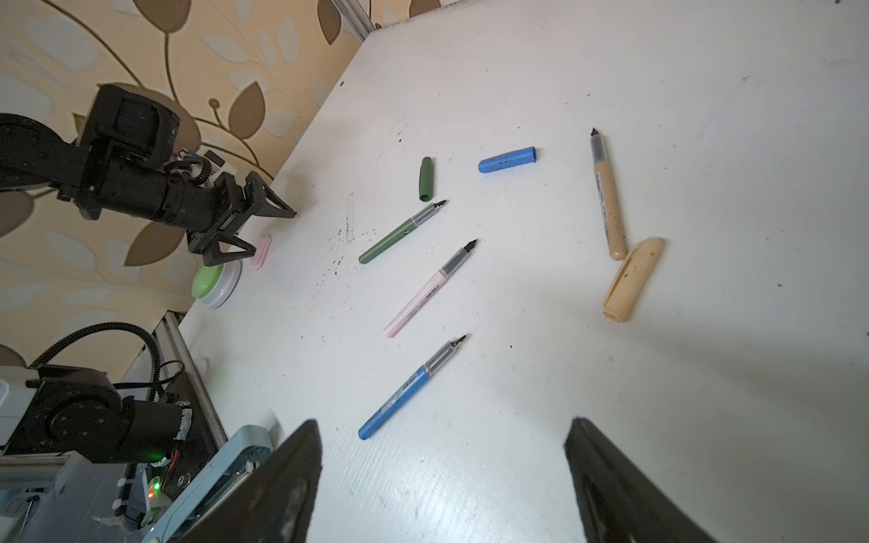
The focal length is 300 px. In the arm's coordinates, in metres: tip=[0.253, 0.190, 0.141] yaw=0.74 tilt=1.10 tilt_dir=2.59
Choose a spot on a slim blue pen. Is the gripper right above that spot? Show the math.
Slim blue pen: pixel (408, 389)
Spot straight below the gripper: (542, 451)
Offset right in the image ≈ -0.100 m
Offset up in the image ≈ 0.044 m
Image right, in the arm's axes = (cos(yaw), sin(yaw)) = (cos(0.74), sin(0.74)) = (0.738, 0.674)
Image up, in the arm's axes = (-sin(yaw), cos(yaw)) = (-0.674, 0.738)
Move = offset right × image right + offset up × image up = -0.100 × (0.738, 0.674) + 0.044 × (-0.674, 0.738) = (-0.103, -0.035) m
New position = tip + move = (0.253, 0.190) + (-0.103, -0.035) = (0.150, 0.155) m
Distance to move = √((-0.103)² + (-0.035)²) = 0.109 m
Lined up (within 0.02 m)? 0.109 ≥ 0.02, so no
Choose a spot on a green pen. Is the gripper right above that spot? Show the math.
Green pen: pixel (430, 210)
Spot straight below the gripper: (542, 451)
Offset right in the image ≈ -0.081 m
Offset up in the image ≈ 0.216 m
Image right, in the arm's axes = (cos(yaw), sin(yaw)) = (cos(0.74), sin(0.74)) = (0.738, 0.674)
Image up, in the arm's axes = (-sin(yaw), cos(yaw)) = (-0.674, 0.738)
Move = offset right × image right + offset up × image up = -0.081 × (0.738, 0.674) + 0.216 × (-0.674, 0.738) = (-0.205, 0.105) m
New position = tip + move = (0.253, 0.190) + (-0.205, 0.105) = (0.048, 0.295) m
Distance to move = √((-0.205)² + 0.105²) = 0.230 m
Lined up (within 0.02 m)? 0.230 ≥ 0.02, so no
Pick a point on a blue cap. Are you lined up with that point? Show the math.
Blue cap: pixel (511, 159)
Spot straight below the gripper: (542, 451)
Offset right in the image ≈ 0.016 m (measured parallel to the ground, though from here the point appears left of the landing spot)
Offset up in the image ≈ 0.232 m
Image right, in the arm's axes = (cos(yaw), sin(yaw)) = (cos(0.74), sin(0.74)) = (0.738, 0.674)
Image up, in the arm's axes = (-sin(yaw), cos(yaw)) = (-0.674, 0.738)
Move = offset right × image right + offset up × image up = 0.016 × (0.738, 0.674) + 0.232 × (-0.674, 0.738) = (-0.145, 0.182) m
New position = tip + move = (0.253, 0.190) + (-0.145, 0.182) = (0.108, 0.372) m
Distance to move = √((-0.145)² + 0.182²) = 0.233 m
Lined up (within 0.02 m)? 0.233 ≥ 0.02, so no
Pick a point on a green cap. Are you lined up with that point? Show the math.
Green cap: pixel (427, 170)
Spot straight below the gripper: (542, 451)
Offset right in the image ≈ -0.085 m
Offset up in the image ≈ 0.272 m
Image right, in the arm's axes = (cos(yaw), sin(yaw)) = (cos(0.74), sin(0.74)) = (0.738, 0.674)
Image up, in the arm's axes = (-sin(yaw), cos(yaw)) = (-0.674, 0.738)
Move = offset right × image right + offset up × image up = -0.085 × (0.738, 0.674) + 0.272 × (-0.674, 0.738) = (-0.246, 0.143) m
New position = tip + move = (0.253, 0.190) + (-0.246, 0.143) = (0.007, 0.333) m
Distance to move = √((-0.246)² + 0.143²) = 0.285 m
Lined up (within 0.02 m)? 0.285 ≥ 0.02, so no
